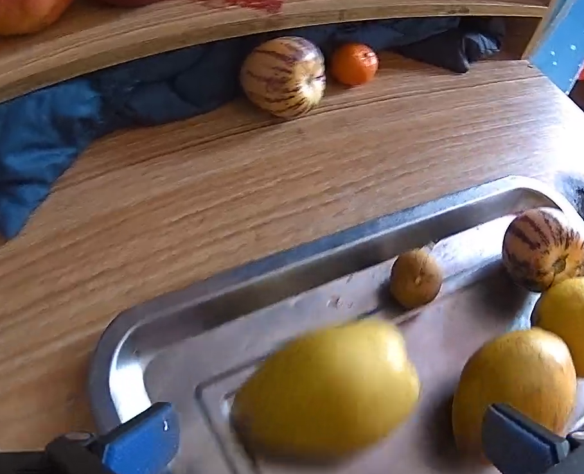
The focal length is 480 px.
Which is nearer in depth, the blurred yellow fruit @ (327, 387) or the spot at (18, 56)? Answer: The blurred yellow fruit @ (327, 387) is closest.
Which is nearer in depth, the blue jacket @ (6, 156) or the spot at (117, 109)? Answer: The blue jacket @ (6, 156) is closest.
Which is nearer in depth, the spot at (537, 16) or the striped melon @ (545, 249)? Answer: The striped melon @ (545, 249) is closest.
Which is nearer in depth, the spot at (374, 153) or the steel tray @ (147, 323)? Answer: The steel tray @ (147, 323) is closest.
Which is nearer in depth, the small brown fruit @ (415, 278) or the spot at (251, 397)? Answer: The spot at (251, 397) is closest.
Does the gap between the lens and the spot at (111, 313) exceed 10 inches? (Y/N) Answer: N
